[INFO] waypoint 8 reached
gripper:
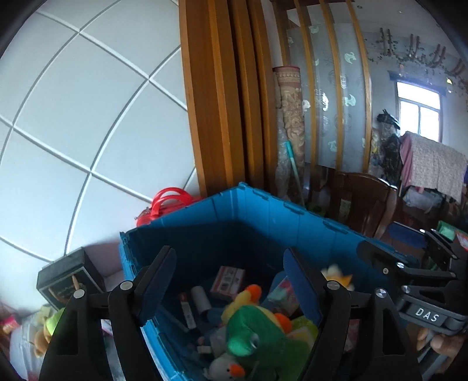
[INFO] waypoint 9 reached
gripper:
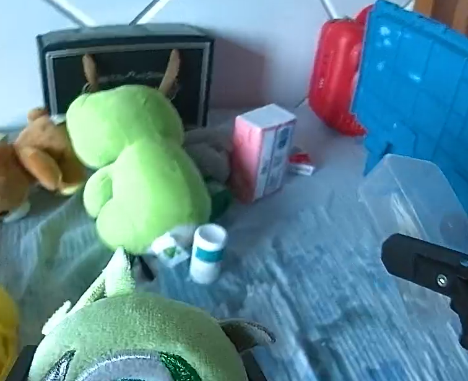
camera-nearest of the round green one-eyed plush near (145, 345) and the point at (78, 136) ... round green one-eyed plush near (145, 345)
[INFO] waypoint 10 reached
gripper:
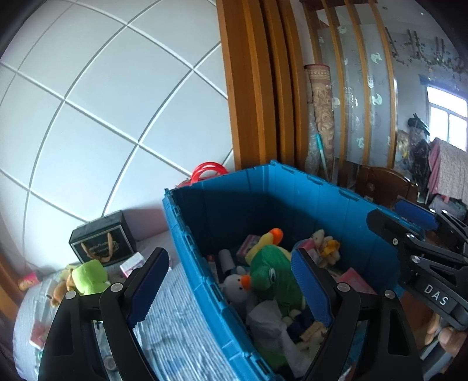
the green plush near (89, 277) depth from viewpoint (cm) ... 41
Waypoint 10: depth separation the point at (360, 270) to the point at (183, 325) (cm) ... 6
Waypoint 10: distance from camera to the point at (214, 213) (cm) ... 62
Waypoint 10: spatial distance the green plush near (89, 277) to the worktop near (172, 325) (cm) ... 31
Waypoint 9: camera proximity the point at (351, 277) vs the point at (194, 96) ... point at (351, 277)
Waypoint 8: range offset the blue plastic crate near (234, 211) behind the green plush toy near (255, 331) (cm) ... 40
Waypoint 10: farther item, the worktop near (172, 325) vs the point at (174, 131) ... point at (174, 131)
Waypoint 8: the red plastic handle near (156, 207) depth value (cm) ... 57
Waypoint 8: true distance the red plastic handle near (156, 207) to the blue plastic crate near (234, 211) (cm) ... 27
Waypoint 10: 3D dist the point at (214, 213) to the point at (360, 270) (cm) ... 49
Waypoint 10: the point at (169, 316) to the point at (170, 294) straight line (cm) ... 9
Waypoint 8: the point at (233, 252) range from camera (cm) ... 64
